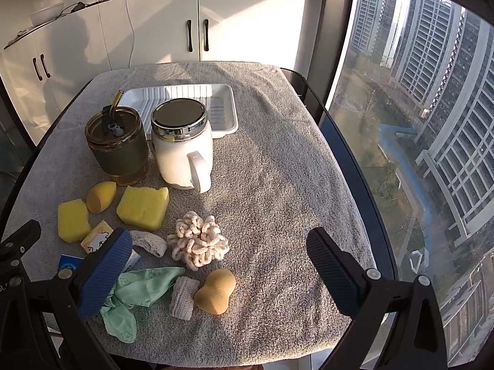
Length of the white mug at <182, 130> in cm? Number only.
13.4
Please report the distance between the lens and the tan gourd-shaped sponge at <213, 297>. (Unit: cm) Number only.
19.5
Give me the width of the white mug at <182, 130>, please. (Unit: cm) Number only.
8.2
